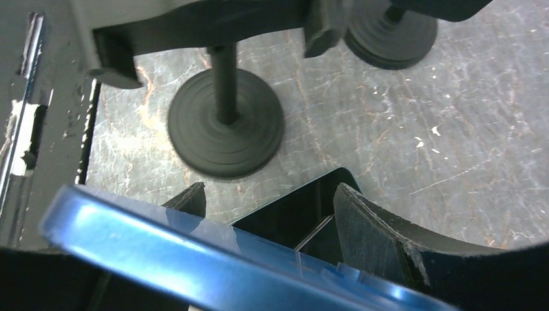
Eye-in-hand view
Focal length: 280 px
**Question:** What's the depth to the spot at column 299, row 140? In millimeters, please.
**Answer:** about 286 millimeters

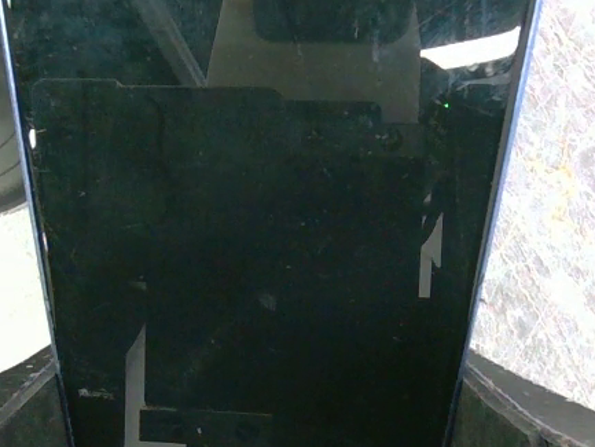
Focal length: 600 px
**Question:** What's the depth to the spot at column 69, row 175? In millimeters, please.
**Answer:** about 84 millimeters

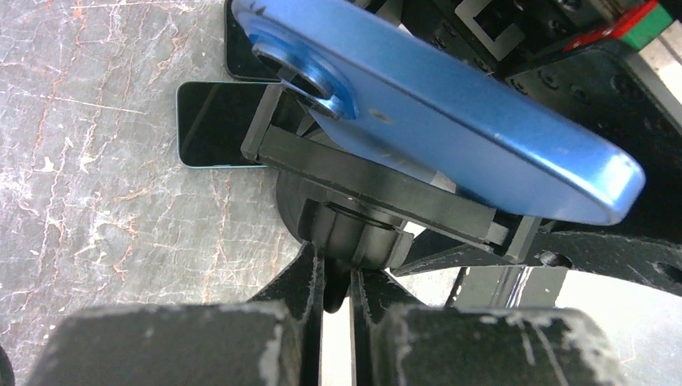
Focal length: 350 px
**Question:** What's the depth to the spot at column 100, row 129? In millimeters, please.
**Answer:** about 270 millimeters

